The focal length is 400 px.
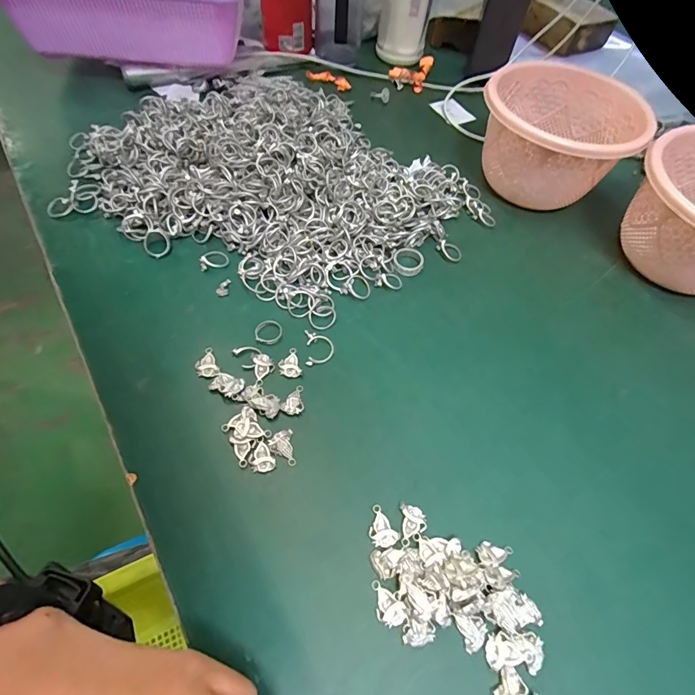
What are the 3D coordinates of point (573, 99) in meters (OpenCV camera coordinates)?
(0.238, -0.261, 0.417)

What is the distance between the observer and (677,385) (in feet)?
1.037

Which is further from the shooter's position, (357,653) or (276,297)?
(276,297)

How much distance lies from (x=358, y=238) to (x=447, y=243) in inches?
3.40

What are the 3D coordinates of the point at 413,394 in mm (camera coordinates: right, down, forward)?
(49, 35, 292)

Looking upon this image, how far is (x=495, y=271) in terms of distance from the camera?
36.5cm

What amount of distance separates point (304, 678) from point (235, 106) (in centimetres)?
50.4

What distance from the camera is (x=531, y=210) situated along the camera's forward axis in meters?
0.419

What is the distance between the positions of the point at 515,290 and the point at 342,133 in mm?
249

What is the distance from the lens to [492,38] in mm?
485

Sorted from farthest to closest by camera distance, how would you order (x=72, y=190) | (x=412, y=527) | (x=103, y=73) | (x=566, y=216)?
1. (x=103, y=73)
2. (x=566, y=216)
3. (x=72, y=190)
4. (x=412, y=527)

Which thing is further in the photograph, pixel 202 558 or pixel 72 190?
pixel 72 190

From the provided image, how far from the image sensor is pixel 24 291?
1166 mm

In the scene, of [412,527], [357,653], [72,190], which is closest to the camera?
[357,653]

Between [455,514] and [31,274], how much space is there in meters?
1.386

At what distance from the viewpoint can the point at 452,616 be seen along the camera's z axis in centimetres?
21.6

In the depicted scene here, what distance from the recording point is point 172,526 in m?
0.232

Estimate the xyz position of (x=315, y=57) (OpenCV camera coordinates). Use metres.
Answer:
(-0.045, -0.398, 0.546)

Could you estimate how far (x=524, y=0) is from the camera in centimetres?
46.1

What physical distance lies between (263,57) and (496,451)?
0.530 meters

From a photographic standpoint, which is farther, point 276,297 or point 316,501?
point 276,297

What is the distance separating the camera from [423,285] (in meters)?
0.350

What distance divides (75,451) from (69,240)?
2.758 feet
